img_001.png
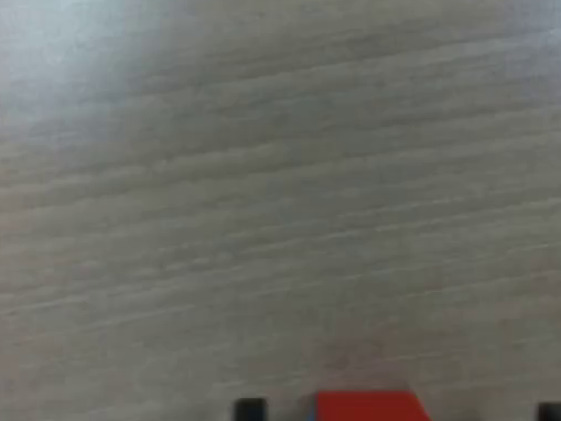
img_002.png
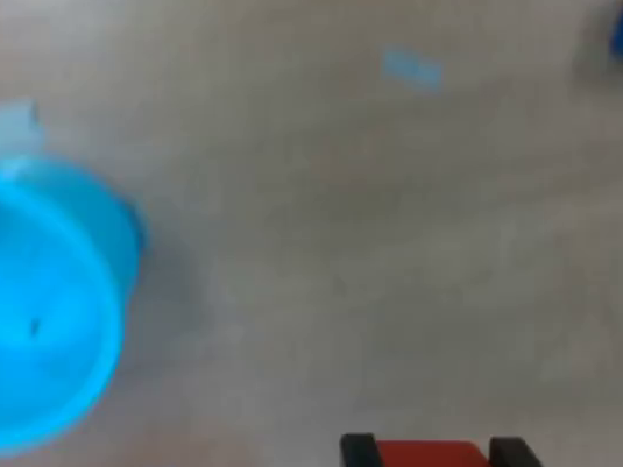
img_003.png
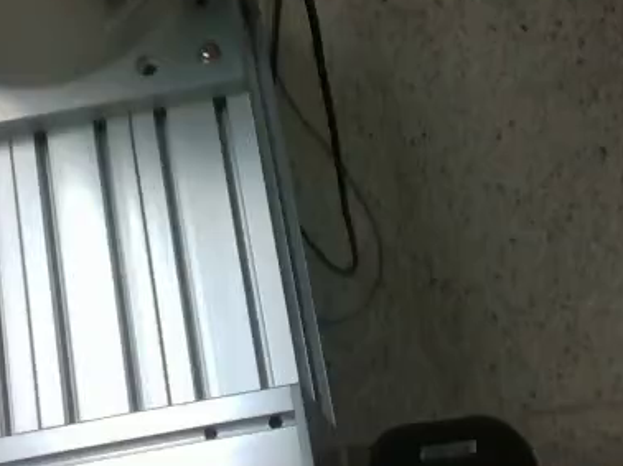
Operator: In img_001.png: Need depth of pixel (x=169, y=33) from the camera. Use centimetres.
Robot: 16.8 cm
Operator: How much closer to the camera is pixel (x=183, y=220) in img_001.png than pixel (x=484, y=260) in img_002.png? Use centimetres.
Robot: 12.7 cm
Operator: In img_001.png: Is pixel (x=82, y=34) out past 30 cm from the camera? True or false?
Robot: False
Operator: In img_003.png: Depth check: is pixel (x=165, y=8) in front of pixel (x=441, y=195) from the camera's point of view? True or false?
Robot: True
